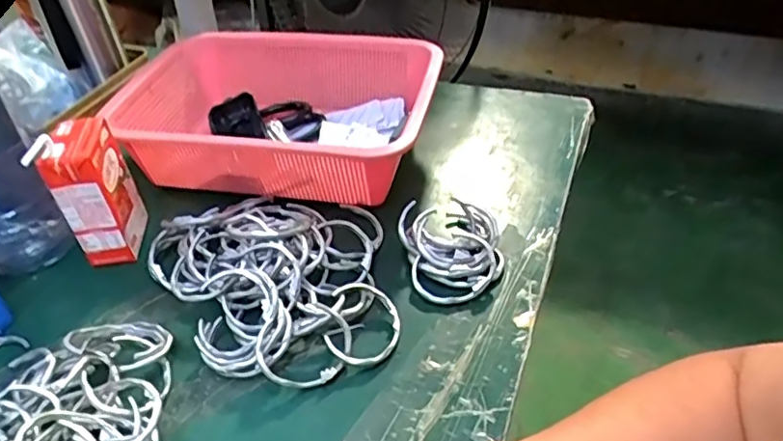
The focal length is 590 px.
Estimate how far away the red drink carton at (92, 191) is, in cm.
50.5
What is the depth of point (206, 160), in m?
0.554
